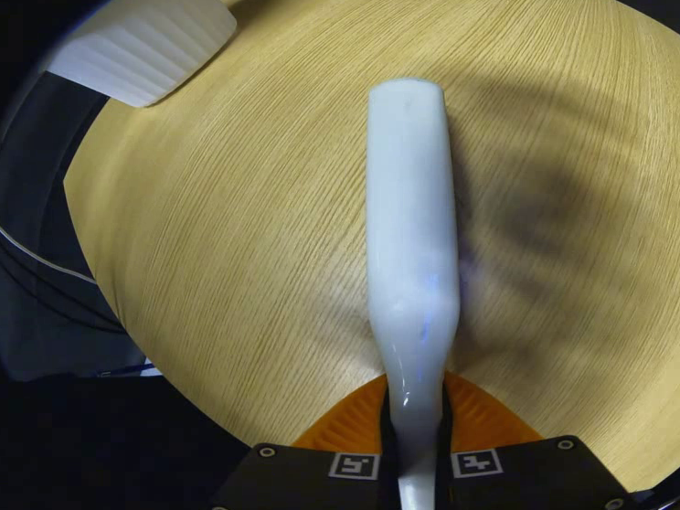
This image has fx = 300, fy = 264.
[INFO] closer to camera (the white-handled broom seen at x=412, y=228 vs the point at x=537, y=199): white-handled broom seen at x=412, y=228
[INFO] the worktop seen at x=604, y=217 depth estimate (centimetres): 11.0
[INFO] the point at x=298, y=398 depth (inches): 6.5
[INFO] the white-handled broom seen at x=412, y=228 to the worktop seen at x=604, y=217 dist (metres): 0.114
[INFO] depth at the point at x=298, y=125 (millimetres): 165
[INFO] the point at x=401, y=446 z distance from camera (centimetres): 8.8
